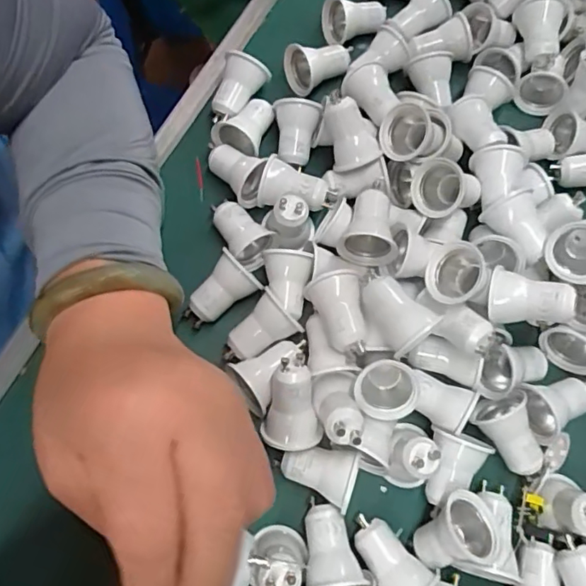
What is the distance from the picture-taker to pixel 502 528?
0.29 m

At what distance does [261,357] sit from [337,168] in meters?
0.13

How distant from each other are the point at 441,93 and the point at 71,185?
247 millimetres

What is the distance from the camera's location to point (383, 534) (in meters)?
0.29

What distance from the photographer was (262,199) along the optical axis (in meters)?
0.34

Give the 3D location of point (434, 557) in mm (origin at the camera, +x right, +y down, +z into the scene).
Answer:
(72, 134, 288)

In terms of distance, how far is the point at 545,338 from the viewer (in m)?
0.34

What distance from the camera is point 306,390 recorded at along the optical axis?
29.3 cm

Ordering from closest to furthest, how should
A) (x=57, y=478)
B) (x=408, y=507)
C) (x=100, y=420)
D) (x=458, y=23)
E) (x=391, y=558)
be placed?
(x=100, y=420) < (x=57, y=478) < (x=391, y=558) < (x=408, y=507) < (x=458, y=23)

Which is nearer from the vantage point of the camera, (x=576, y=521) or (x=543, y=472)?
(x=576, y=521)

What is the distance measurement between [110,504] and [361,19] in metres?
0.35

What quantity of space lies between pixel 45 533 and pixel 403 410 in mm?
200

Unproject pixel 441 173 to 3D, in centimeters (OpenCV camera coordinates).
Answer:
(8.9, -7.2, 32.0)

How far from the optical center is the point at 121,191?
11.09 inches

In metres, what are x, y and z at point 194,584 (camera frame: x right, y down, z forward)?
(-0.034, 0.100, 0.193)

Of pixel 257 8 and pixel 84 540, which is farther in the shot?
pixel 257 8

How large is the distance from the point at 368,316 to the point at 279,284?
0.176 ft

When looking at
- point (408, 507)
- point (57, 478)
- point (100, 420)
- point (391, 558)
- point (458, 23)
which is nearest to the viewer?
point (100, 420)

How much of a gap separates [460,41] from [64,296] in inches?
12.22

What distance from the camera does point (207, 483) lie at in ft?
0.61

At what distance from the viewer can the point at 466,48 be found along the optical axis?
14.59 inches

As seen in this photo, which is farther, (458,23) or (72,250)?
(458,23)

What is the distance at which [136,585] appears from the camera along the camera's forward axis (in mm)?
185
